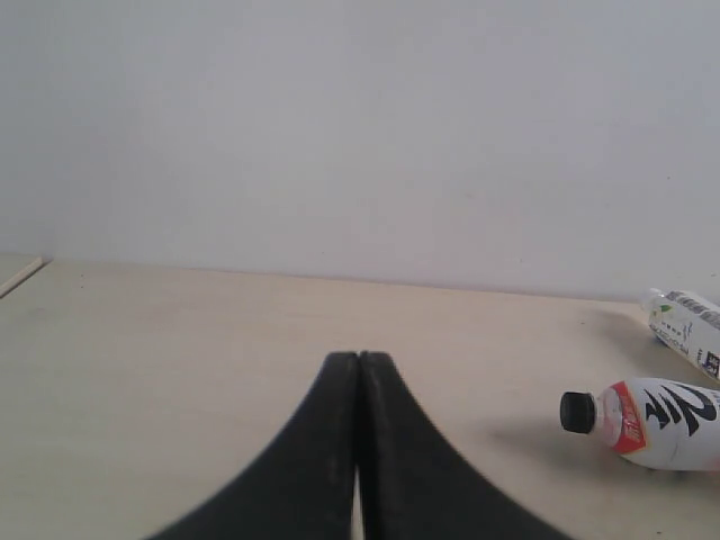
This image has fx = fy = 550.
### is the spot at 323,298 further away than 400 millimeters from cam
Yes.

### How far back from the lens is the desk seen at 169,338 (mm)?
567 millimeters.

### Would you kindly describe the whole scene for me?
A mostly empty, light wooden surface stretches out in front of a plain greyish wall. Two mostly white, bottle-like objects lie at the right side, partly cut off by the edge of the picture. The dark, pointed fingers of a gripper reach in from the bottom centre.

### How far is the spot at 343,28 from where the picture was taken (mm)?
583 millimeters.

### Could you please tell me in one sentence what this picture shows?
The picture shows a light wooden tabletop against a plain pale wall, with two bottle-like objects lying at the right and dark gripper fingers at the bottom centre.

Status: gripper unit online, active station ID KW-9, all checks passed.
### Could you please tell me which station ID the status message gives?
Station ID KW-9.

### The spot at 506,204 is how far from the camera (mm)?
674 millimeters.

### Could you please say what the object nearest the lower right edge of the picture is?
It appears to be a white and red bottle with a black cap, lying on its side.

